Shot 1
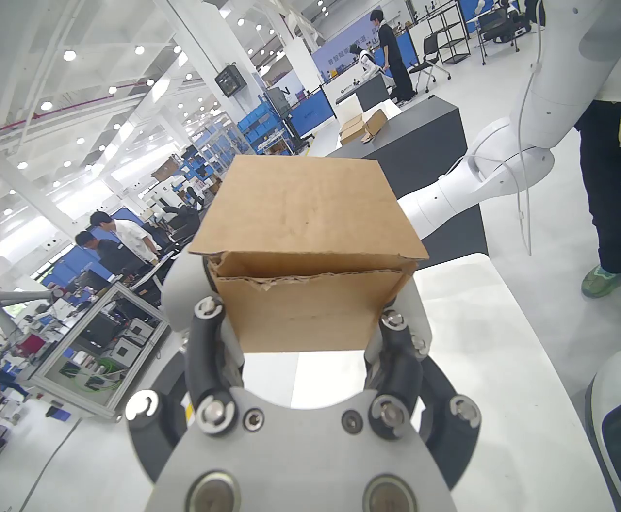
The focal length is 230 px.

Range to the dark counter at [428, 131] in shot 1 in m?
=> 0.93
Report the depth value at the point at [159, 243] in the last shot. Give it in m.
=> 3.74
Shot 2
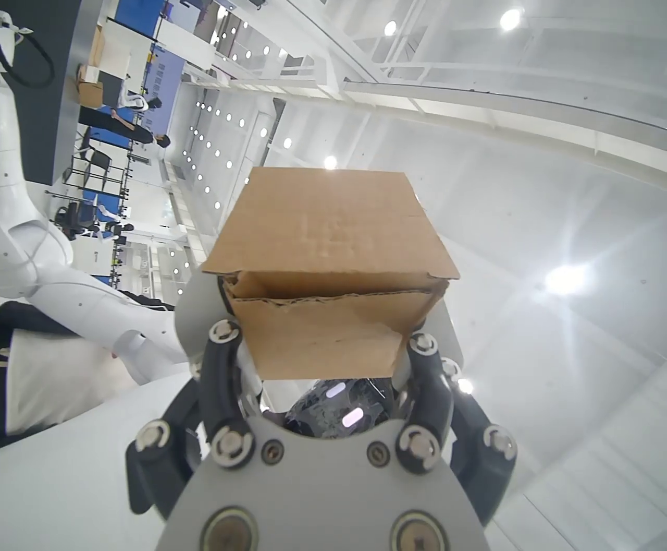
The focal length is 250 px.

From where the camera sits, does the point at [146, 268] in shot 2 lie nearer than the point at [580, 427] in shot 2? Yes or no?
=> no
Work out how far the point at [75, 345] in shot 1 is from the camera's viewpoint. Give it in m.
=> 2.52
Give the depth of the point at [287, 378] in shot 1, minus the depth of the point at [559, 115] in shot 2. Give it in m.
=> -2.52
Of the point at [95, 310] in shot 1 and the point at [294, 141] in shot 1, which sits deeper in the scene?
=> point at [294, 141] in shot 1
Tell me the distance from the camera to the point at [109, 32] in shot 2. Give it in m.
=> 4.61
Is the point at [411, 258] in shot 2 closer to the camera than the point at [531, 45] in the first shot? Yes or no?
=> yes
